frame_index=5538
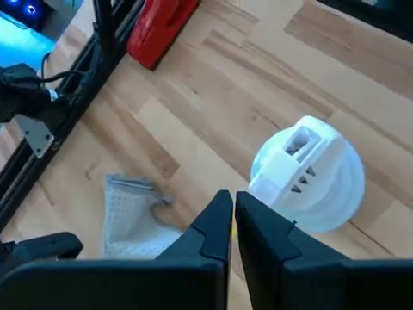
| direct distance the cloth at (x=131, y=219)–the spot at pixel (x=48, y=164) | 275 mm |
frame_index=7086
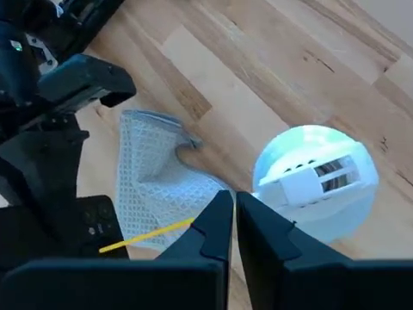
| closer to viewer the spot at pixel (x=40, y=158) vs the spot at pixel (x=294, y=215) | the spot at pixel (x=294, y=215) |
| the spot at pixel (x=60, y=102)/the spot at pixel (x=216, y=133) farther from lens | the spot at pixel (x=216, y=133) |
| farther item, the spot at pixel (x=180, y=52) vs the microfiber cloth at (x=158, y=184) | the spot at pixel (x=180, y=52) |
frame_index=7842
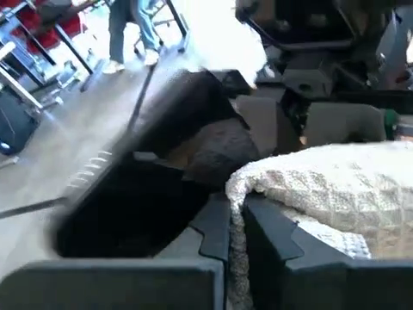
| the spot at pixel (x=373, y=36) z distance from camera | 137 mm |
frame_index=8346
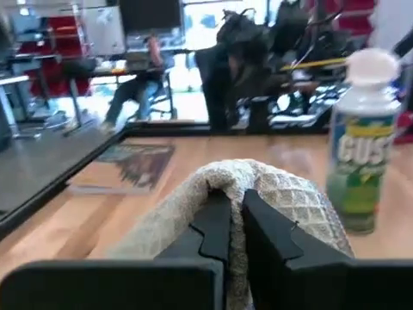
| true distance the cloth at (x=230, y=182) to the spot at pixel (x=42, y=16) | 4733 mm |
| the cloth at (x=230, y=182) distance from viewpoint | 100 mm |
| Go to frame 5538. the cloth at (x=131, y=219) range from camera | 345 mm |
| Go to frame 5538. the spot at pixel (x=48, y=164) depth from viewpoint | 522 mm |
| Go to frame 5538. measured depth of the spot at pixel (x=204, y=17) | 418 mm |
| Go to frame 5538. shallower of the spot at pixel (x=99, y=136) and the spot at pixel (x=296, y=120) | the spot at pixel (x=296, y=120) |
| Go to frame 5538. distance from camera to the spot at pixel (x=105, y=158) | 458 mm |
